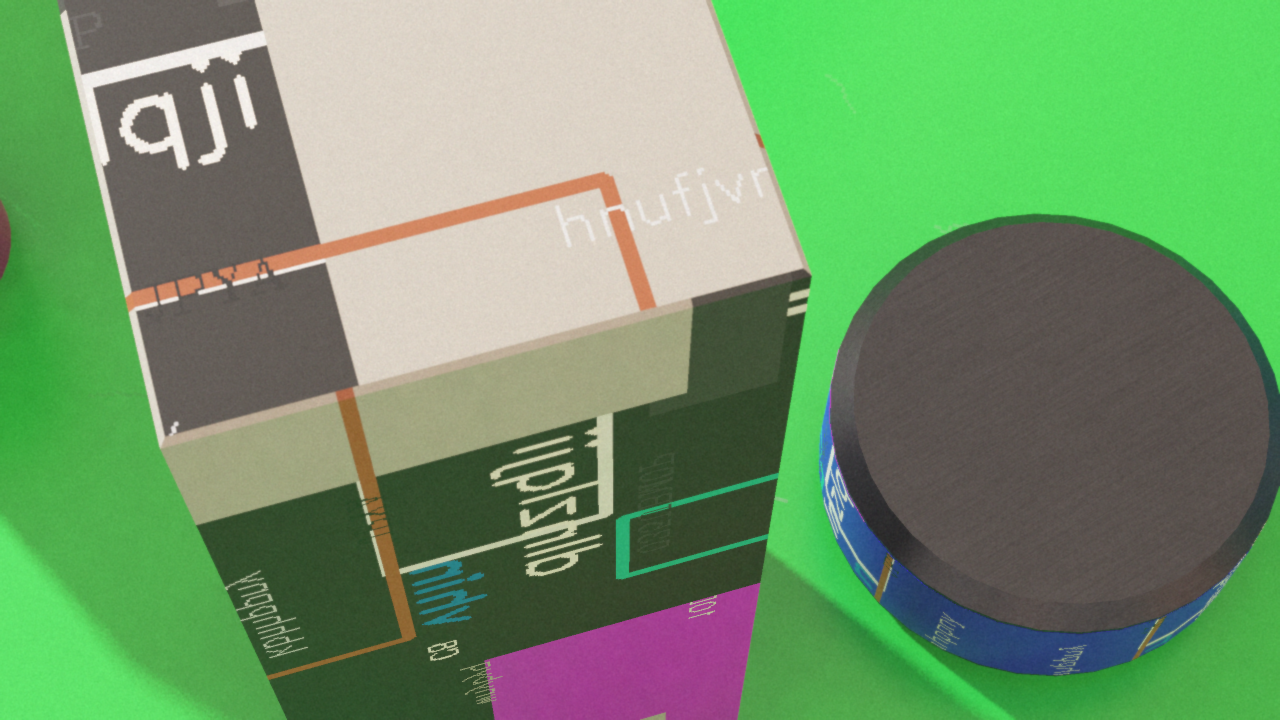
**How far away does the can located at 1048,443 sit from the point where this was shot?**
Depth: 42.9 cm.

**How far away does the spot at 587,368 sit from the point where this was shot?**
Depth: 26.0 cm.

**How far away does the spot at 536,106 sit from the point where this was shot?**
Depth: 26.3 cm.

